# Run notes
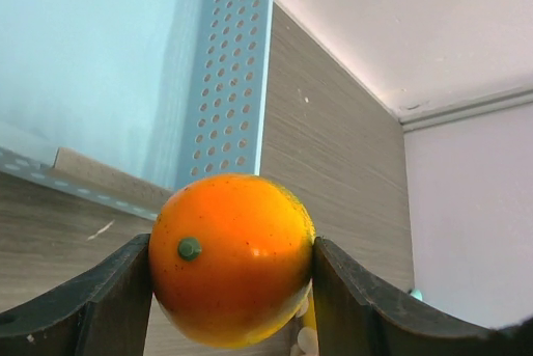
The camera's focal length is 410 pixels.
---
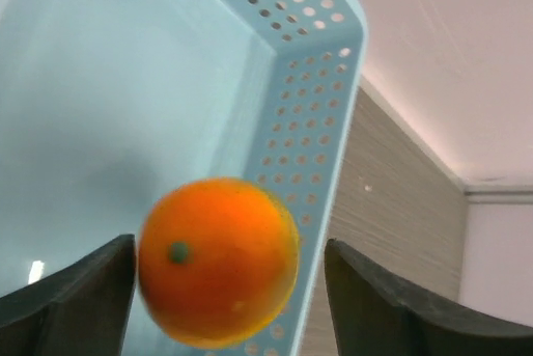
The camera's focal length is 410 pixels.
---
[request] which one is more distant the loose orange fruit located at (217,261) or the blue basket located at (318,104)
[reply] The blue basket
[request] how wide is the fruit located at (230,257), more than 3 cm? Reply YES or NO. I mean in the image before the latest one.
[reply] YES
